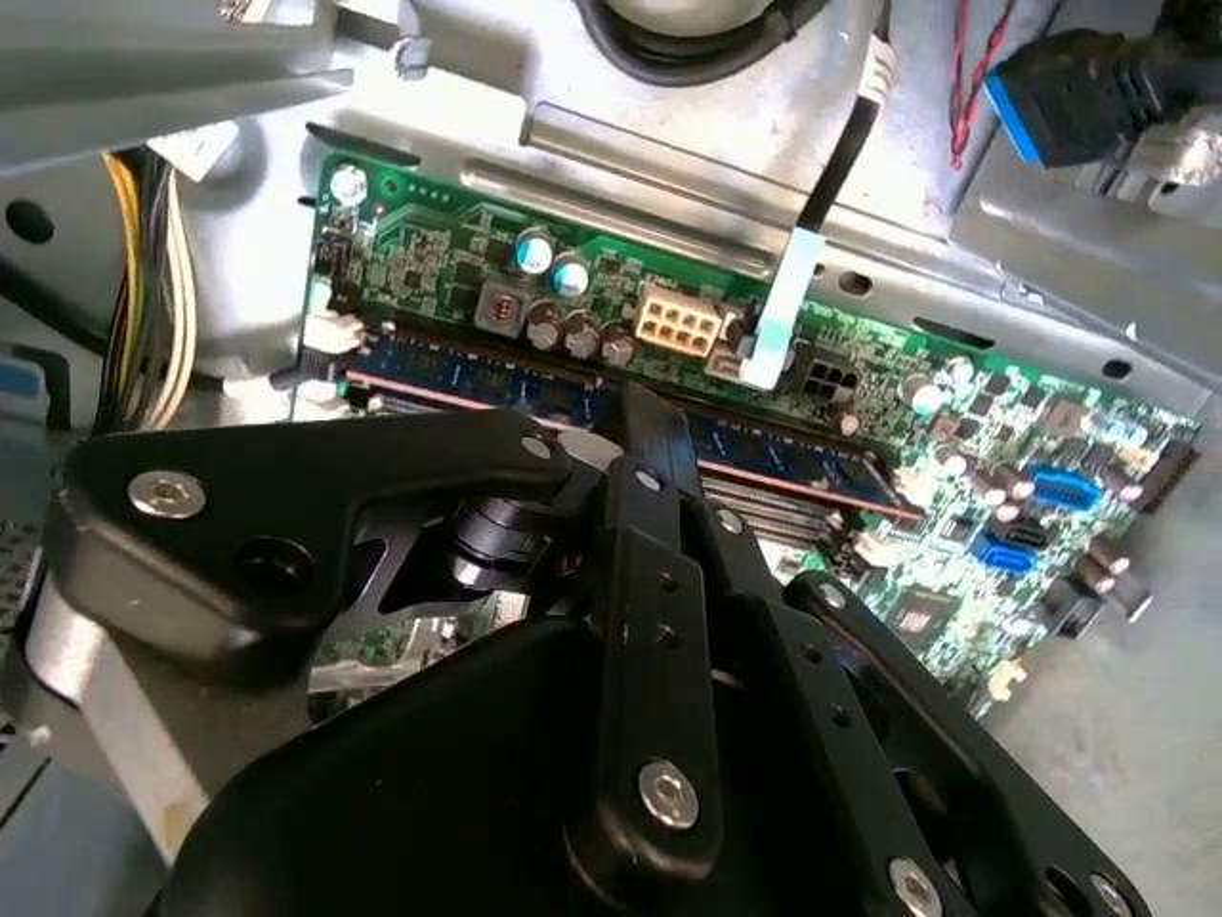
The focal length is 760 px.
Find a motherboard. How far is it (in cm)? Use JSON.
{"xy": [969, 486], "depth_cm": 21.9}
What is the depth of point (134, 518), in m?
0.07
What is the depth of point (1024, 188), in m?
0.17
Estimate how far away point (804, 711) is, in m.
0.08
